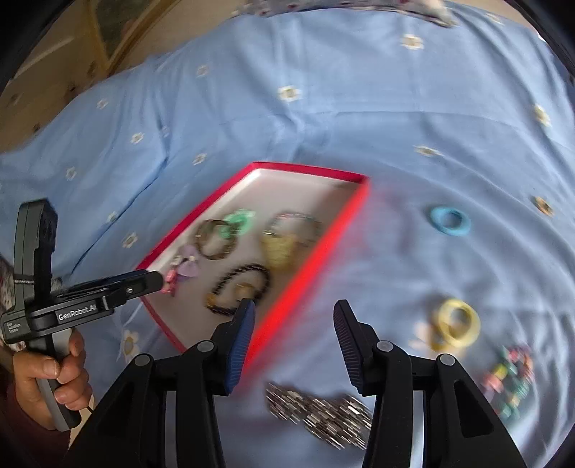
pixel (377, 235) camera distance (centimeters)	22.4
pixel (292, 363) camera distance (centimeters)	15.4
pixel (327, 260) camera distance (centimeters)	21.9
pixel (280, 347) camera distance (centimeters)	16.5
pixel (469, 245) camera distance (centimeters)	17.2
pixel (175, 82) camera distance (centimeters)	52.9
